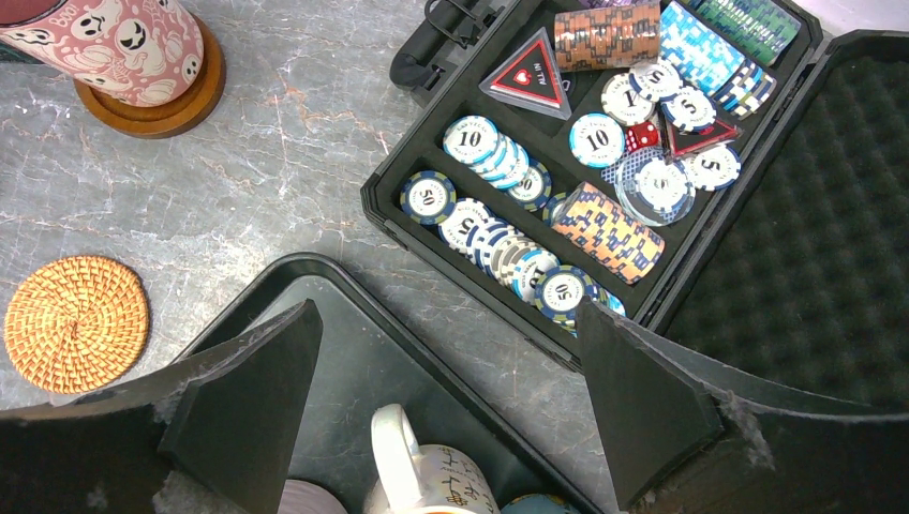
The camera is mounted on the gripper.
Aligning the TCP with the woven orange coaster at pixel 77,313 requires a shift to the left.
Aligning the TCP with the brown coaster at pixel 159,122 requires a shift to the left.
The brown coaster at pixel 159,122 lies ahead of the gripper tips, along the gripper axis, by 8.6in.
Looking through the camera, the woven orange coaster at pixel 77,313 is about 13.1in away.
